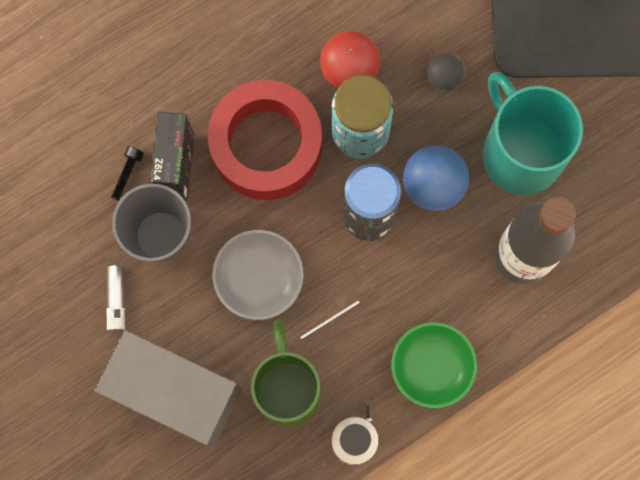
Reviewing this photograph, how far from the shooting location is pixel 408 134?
4.866ft

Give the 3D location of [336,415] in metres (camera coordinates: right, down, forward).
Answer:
(0.017, 0.178, 1.434)

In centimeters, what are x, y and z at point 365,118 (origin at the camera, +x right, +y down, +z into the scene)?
(4.4, -11.7, 136.3)

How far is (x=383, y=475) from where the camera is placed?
2.06 metres

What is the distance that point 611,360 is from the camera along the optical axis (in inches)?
82.23

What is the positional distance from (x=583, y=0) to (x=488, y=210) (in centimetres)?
24.7

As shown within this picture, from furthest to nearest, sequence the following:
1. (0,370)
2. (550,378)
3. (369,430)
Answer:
(550,378)
(0,370)
(369,430)

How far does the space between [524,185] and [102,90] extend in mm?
453

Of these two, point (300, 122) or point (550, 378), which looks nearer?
point (300, 122)

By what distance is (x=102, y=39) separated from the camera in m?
1.50

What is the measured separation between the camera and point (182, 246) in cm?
140.1

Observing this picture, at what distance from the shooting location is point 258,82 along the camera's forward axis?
1445 millimetres

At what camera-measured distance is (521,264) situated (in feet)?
4.44

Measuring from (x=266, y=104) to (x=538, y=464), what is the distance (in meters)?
0.85

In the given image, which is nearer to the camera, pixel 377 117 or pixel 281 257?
pixel 377 117

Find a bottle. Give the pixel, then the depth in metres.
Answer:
[354,441], 1.337 metres

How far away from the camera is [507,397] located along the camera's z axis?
2081mm

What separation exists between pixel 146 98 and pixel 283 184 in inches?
7.31
